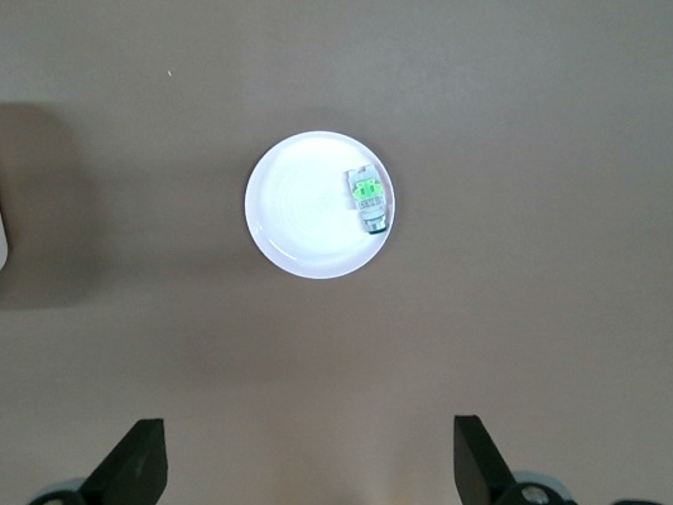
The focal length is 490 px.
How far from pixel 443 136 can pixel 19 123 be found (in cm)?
51.0

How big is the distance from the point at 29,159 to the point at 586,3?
69.2 centimetres

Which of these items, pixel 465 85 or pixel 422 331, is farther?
pixel 422 331

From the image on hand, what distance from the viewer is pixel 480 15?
22.26 inches

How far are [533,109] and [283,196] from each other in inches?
12.89

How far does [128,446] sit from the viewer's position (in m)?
0.130

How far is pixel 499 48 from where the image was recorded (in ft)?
1.890

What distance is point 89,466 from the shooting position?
27.87 inches

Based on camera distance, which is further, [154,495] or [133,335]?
[133,335]

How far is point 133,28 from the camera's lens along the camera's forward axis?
0.555 meters

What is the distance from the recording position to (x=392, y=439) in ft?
2.350

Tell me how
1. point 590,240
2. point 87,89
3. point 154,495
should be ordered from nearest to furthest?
point 154,495 < point 87,89 < point 590,240

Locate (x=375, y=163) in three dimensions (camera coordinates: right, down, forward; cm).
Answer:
(4.8, -10.8, 59.4)

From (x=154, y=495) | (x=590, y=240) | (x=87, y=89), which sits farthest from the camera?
(x=590, y=240)

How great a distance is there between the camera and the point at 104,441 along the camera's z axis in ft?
2.289

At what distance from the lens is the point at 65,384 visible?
67.2 centimetres

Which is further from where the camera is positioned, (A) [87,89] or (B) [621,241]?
(B) [621,241]

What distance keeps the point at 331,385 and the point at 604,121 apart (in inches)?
19.61

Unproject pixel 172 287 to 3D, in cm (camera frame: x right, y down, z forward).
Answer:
(-21.4, 4.5, 64.0)

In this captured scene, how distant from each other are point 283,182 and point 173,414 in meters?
0.366

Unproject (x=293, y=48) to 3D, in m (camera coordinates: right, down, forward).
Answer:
(-0.050, -0.238, 0.568)

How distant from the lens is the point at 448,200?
623 mm

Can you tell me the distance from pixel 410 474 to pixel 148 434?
68.0 cm
